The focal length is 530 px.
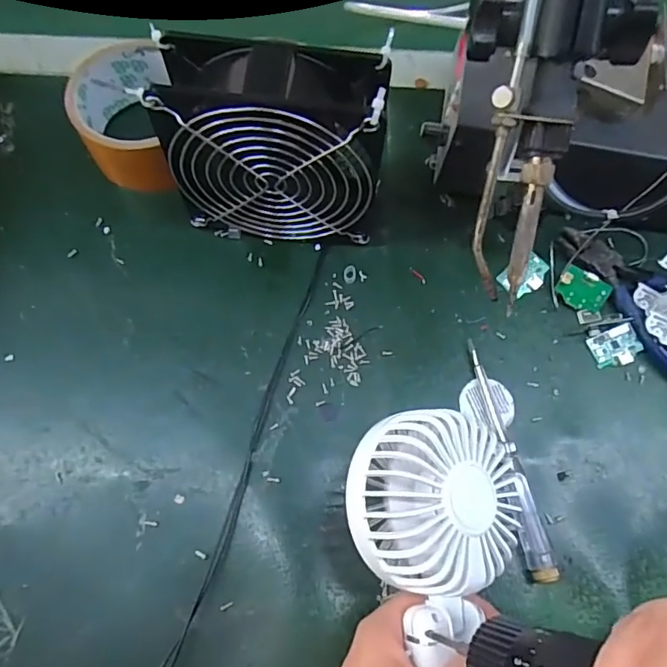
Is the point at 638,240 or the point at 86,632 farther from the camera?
the point at 638,240

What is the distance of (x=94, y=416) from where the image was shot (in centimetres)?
31.5

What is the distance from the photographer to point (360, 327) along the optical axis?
33.8cm

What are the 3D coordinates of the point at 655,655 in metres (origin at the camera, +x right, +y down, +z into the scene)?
(0.081, 0.081, 0.132)

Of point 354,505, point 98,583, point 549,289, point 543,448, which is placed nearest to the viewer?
point 354,505

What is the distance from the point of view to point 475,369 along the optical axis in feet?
1.071

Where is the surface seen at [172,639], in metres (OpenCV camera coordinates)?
(-0.083, 0.158, 0.272)

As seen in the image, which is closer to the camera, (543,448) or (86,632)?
(86,632)

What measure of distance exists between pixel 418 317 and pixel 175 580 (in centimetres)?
20.9

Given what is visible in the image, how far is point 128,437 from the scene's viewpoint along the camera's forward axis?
1.022ft

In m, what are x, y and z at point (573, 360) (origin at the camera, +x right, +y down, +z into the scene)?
(0.153, 0.017, 0.335)

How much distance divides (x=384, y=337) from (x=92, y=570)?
0.699ft

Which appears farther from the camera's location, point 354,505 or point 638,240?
point 638,240

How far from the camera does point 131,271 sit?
0.348 m

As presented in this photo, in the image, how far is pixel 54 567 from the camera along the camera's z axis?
0.286 m

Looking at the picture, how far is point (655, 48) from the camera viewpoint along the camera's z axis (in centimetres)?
30.2

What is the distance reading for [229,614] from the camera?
0.279 meters

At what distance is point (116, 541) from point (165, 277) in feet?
0.535

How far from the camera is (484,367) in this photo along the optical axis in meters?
0.329

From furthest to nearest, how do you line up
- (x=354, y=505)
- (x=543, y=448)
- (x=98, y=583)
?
(x=543, y=448)
(x=98, y=583)
(x=354, y=505)

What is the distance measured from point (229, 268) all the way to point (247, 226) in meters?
0.032

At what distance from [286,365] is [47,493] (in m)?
0.153

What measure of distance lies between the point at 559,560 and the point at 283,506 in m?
0.157
